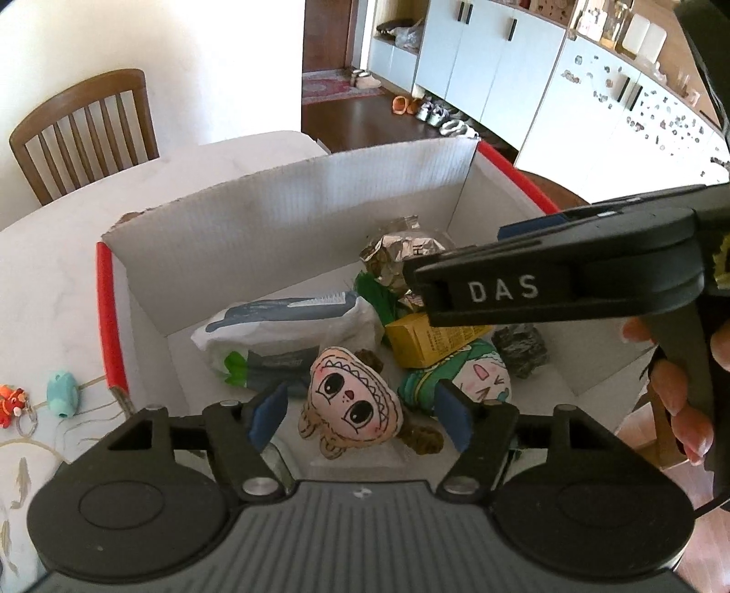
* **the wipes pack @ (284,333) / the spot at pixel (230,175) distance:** 253 millimeters.
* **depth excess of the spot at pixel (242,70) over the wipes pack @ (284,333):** 664 millimeters.
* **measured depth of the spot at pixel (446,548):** 43 millimeters.
